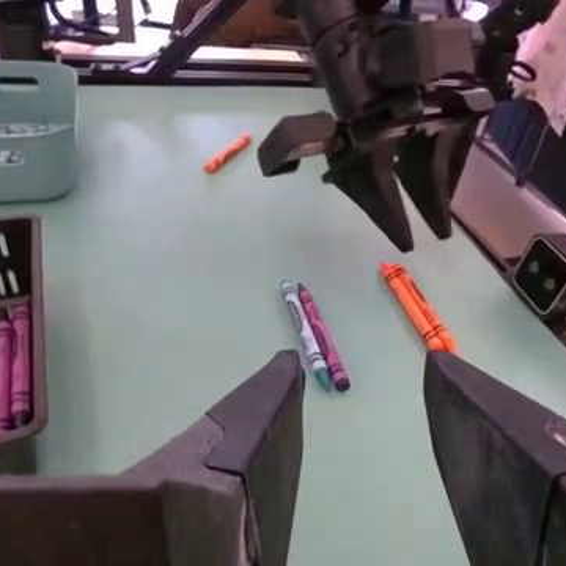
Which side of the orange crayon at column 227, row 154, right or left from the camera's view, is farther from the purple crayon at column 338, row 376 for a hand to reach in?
left
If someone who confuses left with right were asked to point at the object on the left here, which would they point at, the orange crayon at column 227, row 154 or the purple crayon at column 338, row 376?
the purple crayon
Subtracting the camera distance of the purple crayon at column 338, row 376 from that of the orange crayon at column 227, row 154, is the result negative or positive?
positive
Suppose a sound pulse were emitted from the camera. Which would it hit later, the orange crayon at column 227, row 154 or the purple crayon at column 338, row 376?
the orange crayon
